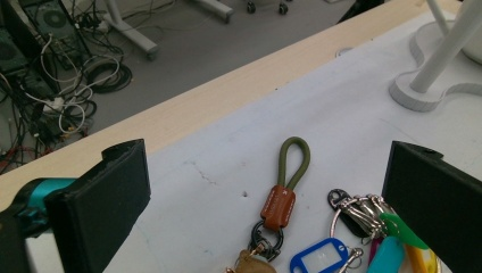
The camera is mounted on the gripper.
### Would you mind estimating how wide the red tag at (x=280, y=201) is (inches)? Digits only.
0.9

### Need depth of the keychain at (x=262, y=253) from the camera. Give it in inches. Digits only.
7.7

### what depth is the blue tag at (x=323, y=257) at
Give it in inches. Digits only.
7.7

